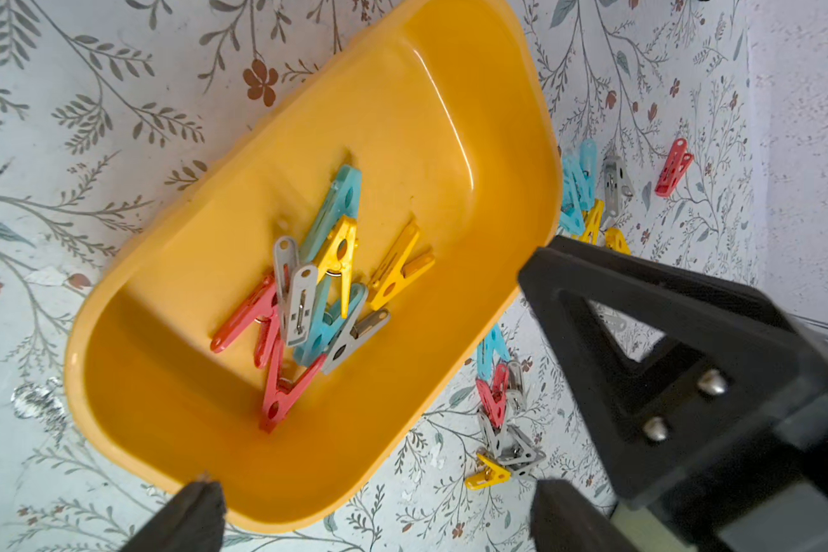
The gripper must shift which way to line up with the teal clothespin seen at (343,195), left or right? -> left
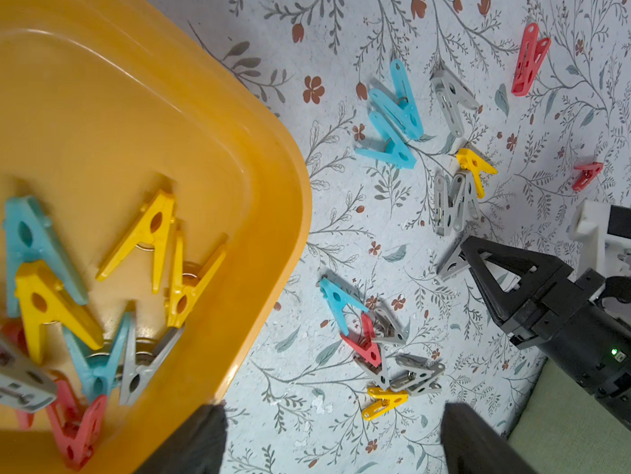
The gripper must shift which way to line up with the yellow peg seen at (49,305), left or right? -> left
